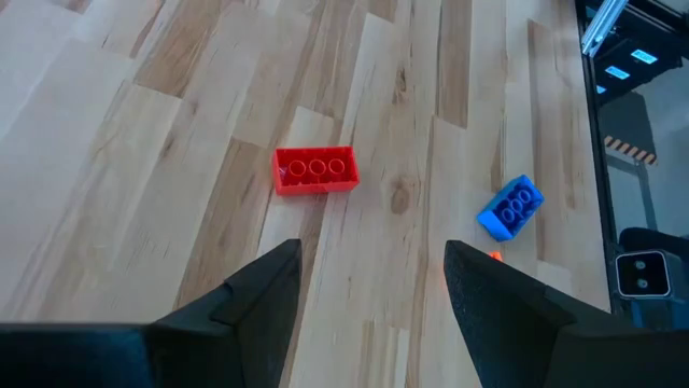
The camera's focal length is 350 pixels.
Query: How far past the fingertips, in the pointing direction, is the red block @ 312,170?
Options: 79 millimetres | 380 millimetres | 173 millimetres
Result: 173 millimetres
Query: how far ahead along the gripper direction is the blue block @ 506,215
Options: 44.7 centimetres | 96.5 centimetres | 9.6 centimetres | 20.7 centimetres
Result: 20.7 centimetres
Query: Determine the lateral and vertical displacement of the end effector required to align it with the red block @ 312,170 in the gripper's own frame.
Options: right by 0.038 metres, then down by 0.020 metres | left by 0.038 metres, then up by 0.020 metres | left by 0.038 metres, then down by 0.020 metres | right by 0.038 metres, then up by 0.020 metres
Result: left by 0.038 metres, then down by 0.020 metres
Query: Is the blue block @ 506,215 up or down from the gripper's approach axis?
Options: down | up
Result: down
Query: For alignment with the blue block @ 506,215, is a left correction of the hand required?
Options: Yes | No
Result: No
